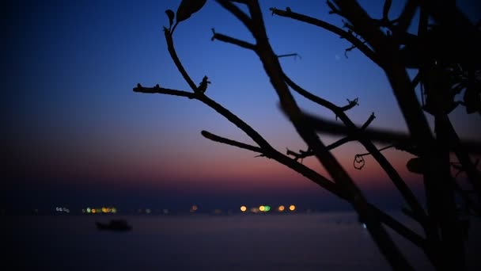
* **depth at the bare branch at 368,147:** 41 inches.
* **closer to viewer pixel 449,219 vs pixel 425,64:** Pixel 449,219.
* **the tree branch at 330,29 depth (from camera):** 40 inches.
